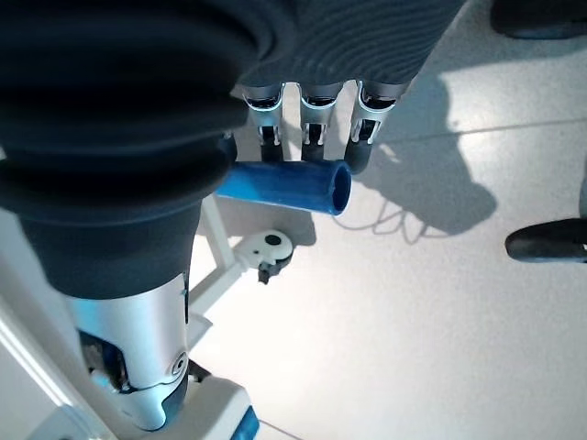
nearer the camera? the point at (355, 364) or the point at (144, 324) Depth-wise, of the point at (355, 364) and the point at (144, 324), the nearer is the point at (144, 324).
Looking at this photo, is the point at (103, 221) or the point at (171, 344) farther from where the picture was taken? Measured from the camera, the farther of the point at (103, 221) and the point at (171, 344) is the point at (171, 344).
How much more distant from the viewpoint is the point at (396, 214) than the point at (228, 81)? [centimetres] The distance from the camera to the point at (396, 214) exceeds that to the point at (228, 81) by 53.9 cm.
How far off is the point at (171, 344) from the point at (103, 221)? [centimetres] The direct distance between the point at (103, 221) and the point at (171, 344) works out to 5.3 cm.
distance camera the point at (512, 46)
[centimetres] The point at (512, 46) has a depth from the camera of 41.9 cm.
